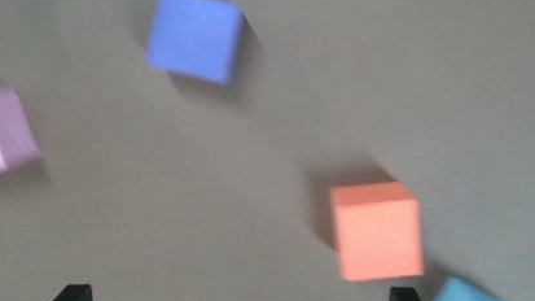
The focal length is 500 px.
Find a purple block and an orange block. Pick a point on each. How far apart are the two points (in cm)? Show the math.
Purple block: at (194, 35), depth ≈ 38.1 cm
Orange block: at (378, 231), depth ≈ 39.4 cm
Offset in the image plane ≈ 20.8 cm
Depth offset = 39.4 − 38.1 = 1.3 cm
Total distance = √(offset in the image plane² + depth offset²) = √(20.8² + 1.3²) = 20.8 cm
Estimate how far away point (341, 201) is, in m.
0.412
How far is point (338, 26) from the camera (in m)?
0.438
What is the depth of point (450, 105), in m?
0.443
